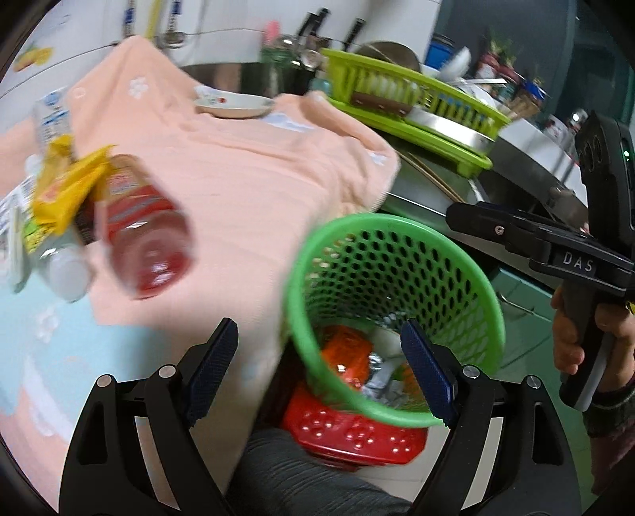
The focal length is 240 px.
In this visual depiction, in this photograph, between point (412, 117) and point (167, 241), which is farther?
point (412, 117)

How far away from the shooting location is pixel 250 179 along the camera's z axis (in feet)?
0.868

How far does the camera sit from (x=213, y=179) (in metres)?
0.255

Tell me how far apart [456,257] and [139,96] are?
63.1 cm

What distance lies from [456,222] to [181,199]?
0.832 ft

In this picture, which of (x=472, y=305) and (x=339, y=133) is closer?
(x=472, y=305)

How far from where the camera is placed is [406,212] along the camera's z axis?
1.099 feet

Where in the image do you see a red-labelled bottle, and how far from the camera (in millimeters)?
(147, 234), 119 millimeters

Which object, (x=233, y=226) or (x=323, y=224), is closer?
(x=233, y=226)

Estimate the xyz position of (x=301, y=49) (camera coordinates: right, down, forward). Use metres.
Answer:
(-0.048, -0.555, 0.479)

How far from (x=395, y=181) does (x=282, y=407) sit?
414mm

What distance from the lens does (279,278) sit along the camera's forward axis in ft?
0.637

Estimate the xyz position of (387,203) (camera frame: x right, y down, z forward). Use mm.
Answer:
(97, -76, 335)

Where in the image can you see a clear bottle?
(64,270)

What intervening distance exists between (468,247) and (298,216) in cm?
27.5

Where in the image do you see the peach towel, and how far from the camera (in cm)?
[246,171], 27.5 cm

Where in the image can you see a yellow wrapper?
(64,191)

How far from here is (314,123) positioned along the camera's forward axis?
1.550ft

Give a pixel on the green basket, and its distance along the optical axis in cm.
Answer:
(397, 222), 33.2 cm

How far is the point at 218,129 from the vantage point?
356 millimetres

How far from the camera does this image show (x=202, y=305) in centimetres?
15.6

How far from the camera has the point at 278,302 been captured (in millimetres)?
196
